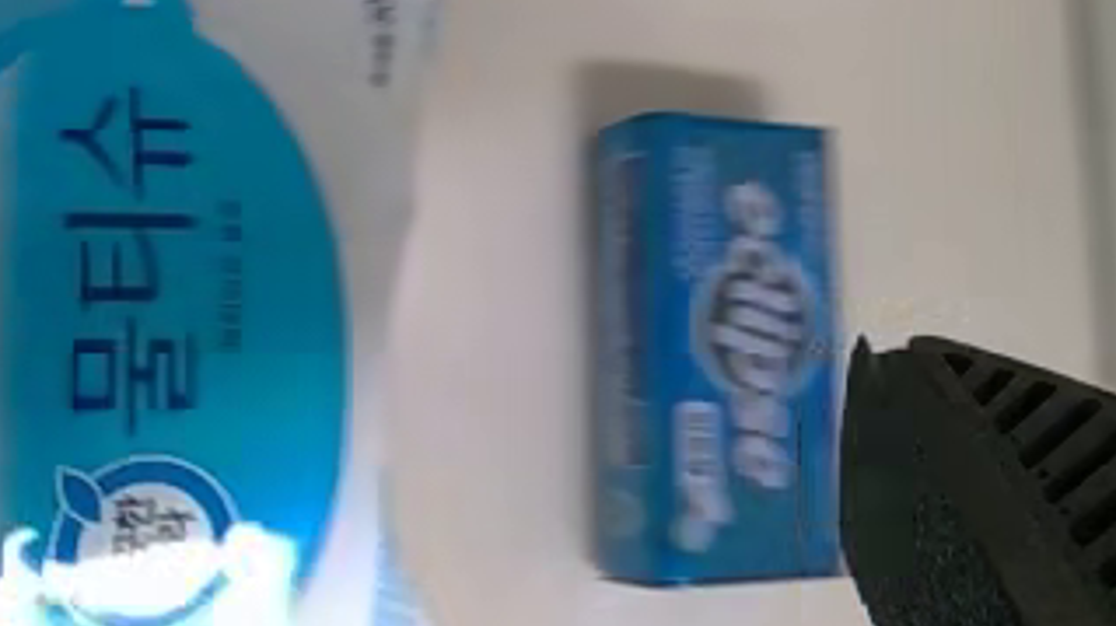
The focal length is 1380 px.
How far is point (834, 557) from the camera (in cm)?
23.1
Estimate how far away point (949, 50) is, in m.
0.28
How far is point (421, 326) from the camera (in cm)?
22.5
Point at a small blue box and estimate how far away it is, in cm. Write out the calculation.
Position in the image: (718, 299)
Endpoints: (715, 120), (715, 582)
Size in pixels = 582 - 120 = 462 px
Physical size ≈ 7.6 cm
Distance from the camera = focal length * physical size / size in pixels = 1380 * 7.6 / 462 = 22.7 cm
